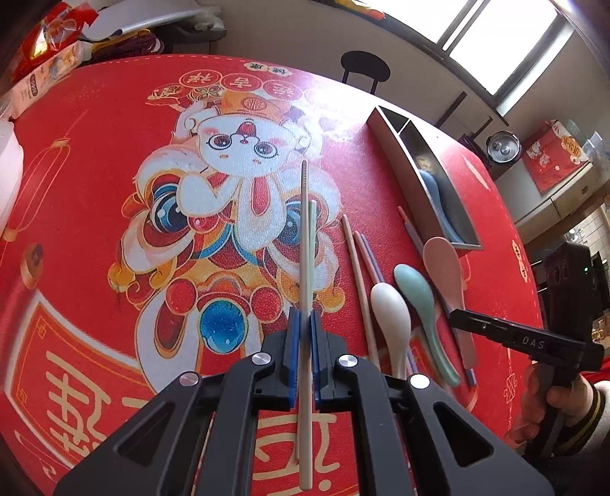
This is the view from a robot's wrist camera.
I'd like the distance from the camera to pixel (214, 280).
[A] 30.5 cm
[B] 55.6 cm
[C] 101.2 cm
[D] 16.8 cm
Answer:
[D] 16.8 cm
Is it pixel (159, 261) or pixel (475, 358) that's closer to the camera?
[A] pixel (475, 358)
[B] pixel (159, 261)
Answer:
[B] pixel (159, 261)
Camera distance of pixel (260, 237)?
[A] 41.5 cm
[B] 9.3 cm
[C] 19.6 cm
Answer:
[C] 19.6 cm
